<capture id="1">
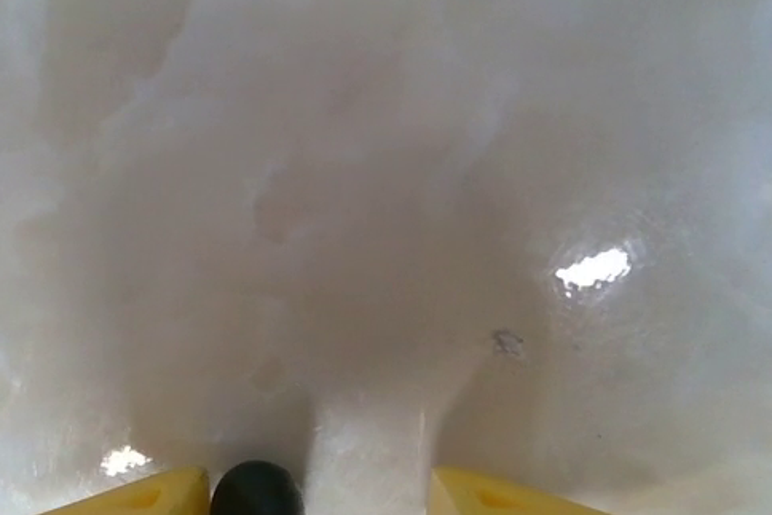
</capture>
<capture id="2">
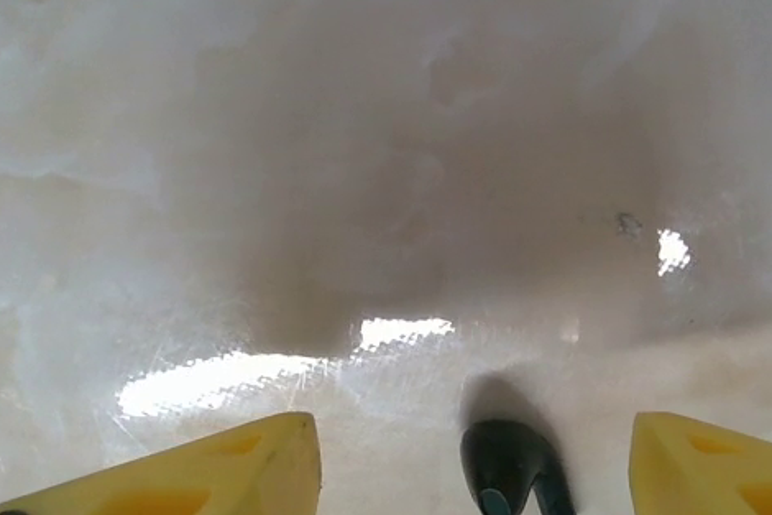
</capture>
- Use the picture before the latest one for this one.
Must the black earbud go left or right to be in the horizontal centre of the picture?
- right
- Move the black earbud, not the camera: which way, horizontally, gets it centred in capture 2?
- left
